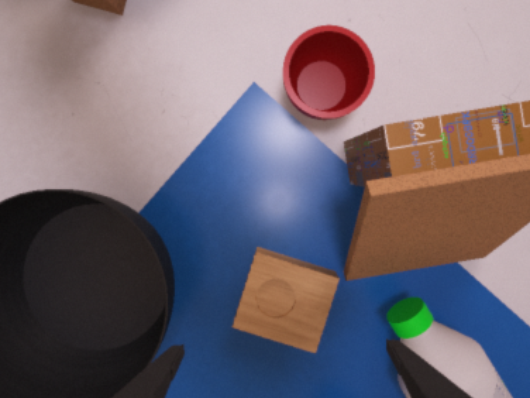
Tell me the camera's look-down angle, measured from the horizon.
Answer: ~85°
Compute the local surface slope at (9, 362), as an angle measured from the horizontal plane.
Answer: ~78°
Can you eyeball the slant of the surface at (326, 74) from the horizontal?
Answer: ~0°
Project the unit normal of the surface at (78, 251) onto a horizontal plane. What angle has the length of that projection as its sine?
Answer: ~0°
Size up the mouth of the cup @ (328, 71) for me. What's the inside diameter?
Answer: ~2 inches
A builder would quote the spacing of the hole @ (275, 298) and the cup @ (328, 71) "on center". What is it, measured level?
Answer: ~7 inches
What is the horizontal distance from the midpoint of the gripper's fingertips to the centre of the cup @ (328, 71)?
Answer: ~6 inches
